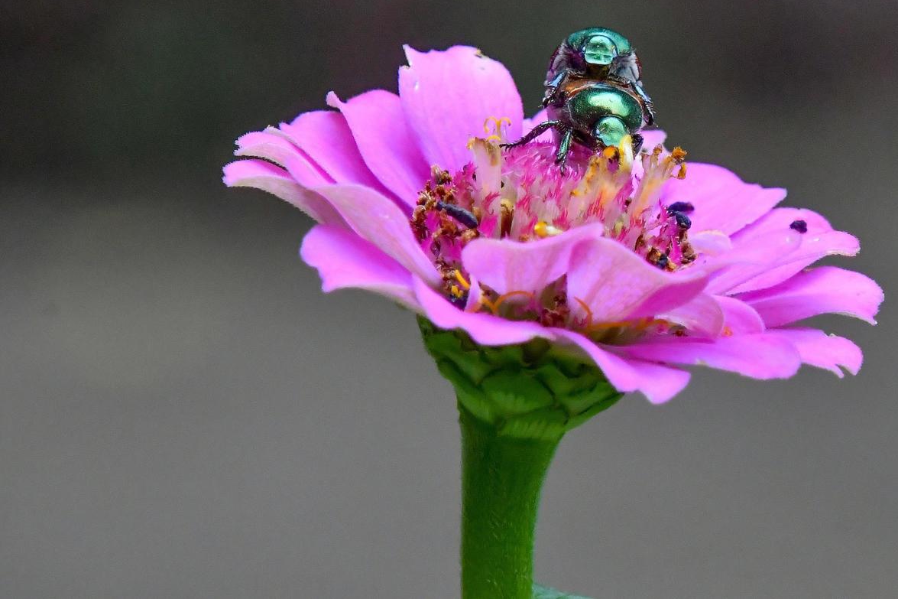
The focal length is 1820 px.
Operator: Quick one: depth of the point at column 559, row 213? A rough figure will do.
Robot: It's 0.16 metres away.
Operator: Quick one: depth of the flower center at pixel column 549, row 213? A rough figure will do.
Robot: It's 0.16 metres away.
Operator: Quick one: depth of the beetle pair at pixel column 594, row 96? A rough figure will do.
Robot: It's 0.16 metres away.
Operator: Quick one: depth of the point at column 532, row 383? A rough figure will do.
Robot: It's 0.15 metres away.
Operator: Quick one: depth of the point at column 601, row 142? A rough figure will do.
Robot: It's 0.16 metres away.
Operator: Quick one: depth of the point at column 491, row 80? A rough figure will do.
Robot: It's 0.19 metres away.
